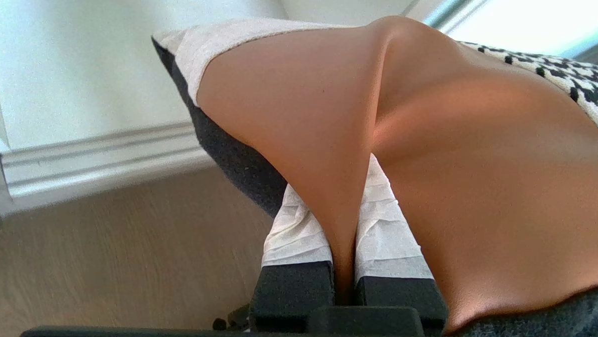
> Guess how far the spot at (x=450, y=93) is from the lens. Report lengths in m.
0.156 m
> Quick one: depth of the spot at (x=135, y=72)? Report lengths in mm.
809 mm
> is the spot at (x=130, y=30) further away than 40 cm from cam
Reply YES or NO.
YES
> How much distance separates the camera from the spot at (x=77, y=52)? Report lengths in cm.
75.6 cm
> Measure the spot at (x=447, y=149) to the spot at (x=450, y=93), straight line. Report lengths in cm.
2.7 cm
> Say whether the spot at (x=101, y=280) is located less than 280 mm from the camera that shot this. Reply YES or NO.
NO
